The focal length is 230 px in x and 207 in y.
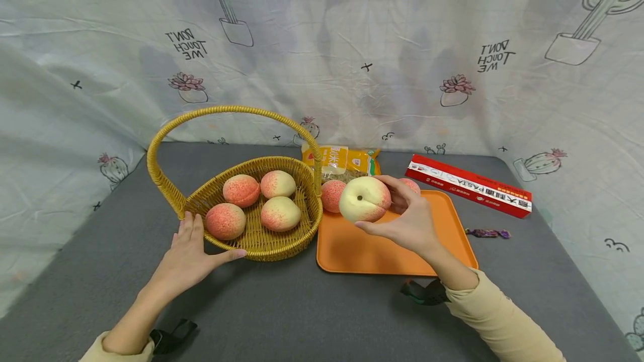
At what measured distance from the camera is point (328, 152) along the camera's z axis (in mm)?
601

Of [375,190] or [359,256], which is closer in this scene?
[375,190]

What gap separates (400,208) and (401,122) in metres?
0.340

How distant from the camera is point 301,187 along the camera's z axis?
555 millimetres

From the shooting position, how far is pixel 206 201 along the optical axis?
1.595 ft

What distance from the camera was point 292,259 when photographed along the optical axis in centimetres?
45.3

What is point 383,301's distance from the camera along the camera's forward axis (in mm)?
405

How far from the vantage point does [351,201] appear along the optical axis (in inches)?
12.42

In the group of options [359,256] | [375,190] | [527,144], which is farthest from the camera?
[527,144]

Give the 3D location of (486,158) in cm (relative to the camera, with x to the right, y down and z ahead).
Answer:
(46.4, -7.1, 67.7)

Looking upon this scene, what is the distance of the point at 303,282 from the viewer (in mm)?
428

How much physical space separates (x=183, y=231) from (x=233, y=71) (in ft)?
1.279

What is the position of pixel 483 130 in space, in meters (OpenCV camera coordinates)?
(0.405, -0.145, 0.603)

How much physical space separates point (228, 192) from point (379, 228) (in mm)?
319

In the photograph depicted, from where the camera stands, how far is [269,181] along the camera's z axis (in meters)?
0.486

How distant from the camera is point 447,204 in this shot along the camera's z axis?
0.540 meters

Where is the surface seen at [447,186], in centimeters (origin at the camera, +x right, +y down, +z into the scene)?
(29.7, 1.6, 57.2)

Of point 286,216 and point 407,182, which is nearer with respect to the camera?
point 286,216

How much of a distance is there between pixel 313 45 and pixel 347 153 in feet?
0.907

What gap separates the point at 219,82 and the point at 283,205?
36.2cm

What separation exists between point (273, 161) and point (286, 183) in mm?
77

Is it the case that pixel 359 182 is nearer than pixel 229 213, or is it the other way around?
pixel 359 182

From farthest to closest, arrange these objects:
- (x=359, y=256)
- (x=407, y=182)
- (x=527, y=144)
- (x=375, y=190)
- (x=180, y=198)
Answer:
(x=527, y=144)
(x=407, y=182)
(x=359, y=256)
(x=180, y=198)
(x=375, y=190)
